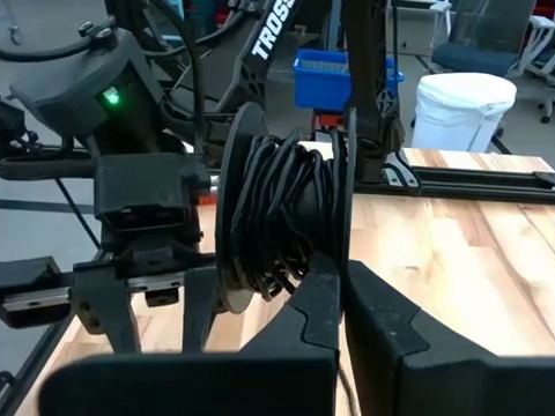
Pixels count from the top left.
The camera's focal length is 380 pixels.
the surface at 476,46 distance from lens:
2575mm
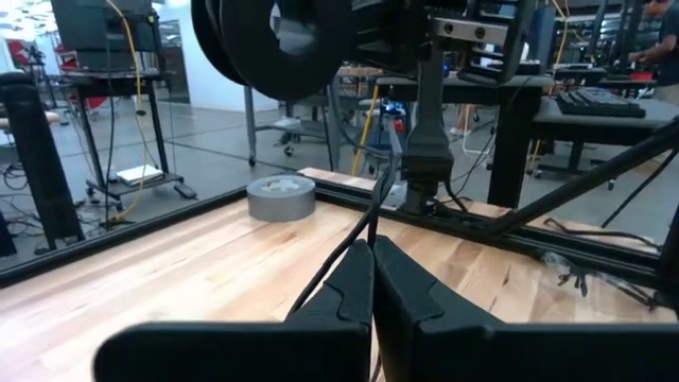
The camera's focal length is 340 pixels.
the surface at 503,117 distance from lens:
879mm
